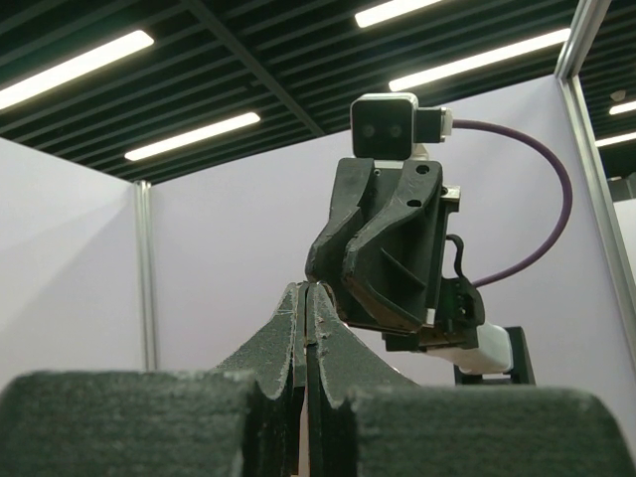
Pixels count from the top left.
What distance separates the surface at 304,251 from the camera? 97.2 centimetres
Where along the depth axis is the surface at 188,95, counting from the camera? 311.5 centimetres
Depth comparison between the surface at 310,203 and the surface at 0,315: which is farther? The surface at 310,203
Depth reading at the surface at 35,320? 81.3 centimetres
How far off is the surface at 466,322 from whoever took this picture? 35.7 centimetres
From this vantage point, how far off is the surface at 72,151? 354.5 centimetres
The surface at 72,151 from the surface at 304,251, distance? 336.7 centimetres
